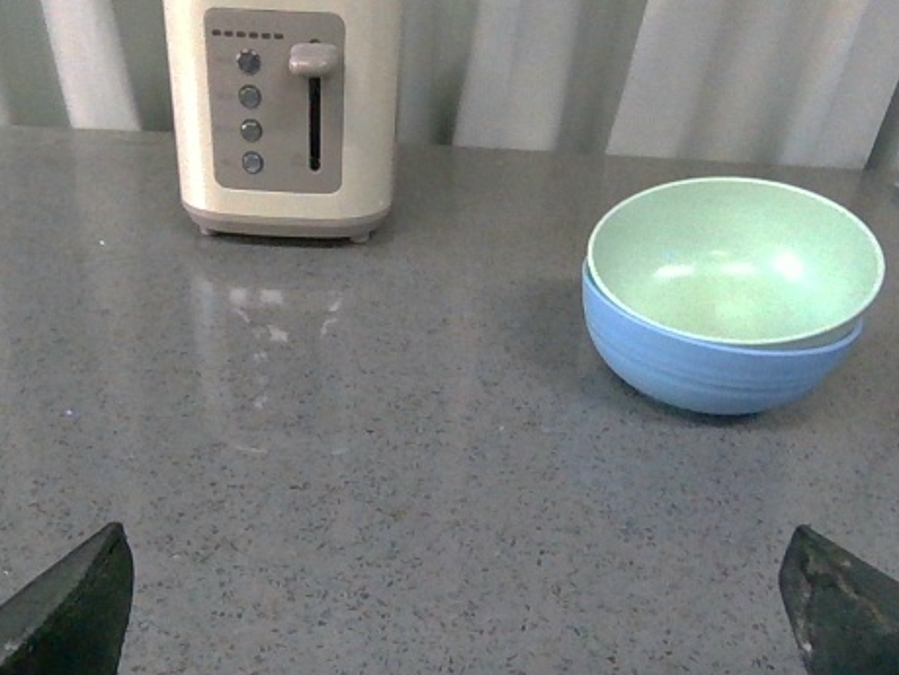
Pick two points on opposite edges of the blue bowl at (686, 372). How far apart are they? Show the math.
Actual size ≈ 10.8 cm
Edge pixels: (589, 330), (825, 375)
Size in pixels = √((825 − 589)² + (375 − 330)²) = 240 px
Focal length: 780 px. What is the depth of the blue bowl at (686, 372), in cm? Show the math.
Distance from the camera = focal length × actual size ÷ size in pixels = 780 × 10.8 ÷ 240 = 35.1 cm
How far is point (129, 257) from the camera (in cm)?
53.0
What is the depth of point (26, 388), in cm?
39.3
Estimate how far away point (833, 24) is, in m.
0.71
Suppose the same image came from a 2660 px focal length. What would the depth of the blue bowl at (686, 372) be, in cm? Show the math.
Distance from the camera = focal length × actual size ÷ size in pixels = 2660 × 10.8 ÷ 240 = 119.7 cm
